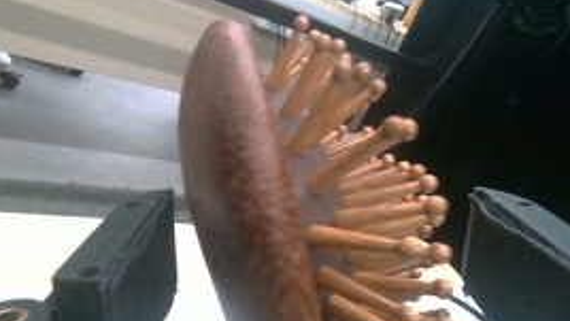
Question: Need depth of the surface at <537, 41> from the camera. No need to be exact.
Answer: 131 cm

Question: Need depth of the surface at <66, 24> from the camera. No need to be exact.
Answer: 117 cm

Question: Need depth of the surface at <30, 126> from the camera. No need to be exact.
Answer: 147 cm

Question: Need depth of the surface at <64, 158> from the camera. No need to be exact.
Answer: 141 cm

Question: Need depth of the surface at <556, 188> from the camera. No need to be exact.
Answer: 122 cm

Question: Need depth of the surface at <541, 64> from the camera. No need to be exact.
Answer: 131 cm

